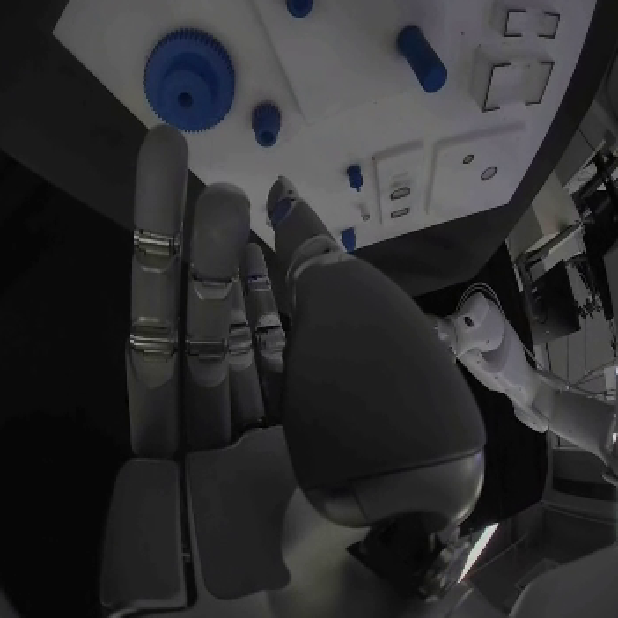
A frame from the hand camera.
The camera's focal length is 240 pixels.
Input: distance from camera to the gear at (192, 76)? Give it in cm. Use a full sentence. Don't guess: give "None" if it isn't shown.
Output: From where the picture was taken, the gear at (192, 76) is about 10.2 cm away.
